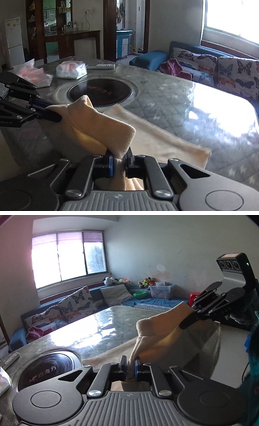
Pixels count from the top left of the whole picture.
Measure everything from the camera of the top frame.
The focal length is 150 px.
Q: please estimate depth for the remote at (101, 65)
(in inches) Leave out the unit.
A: 30.1
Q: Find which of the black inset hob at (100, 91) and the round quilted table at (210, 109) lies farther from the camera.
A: black inset hob
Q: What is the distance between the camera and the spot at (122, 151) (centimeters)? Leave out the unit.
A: 12.6
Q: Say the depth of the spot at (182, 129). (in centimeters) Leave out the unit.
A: 37.0
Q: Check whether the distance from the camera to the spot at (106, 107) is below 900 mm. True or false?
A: true
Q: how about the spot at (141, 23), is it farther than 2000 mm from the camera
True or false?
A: true
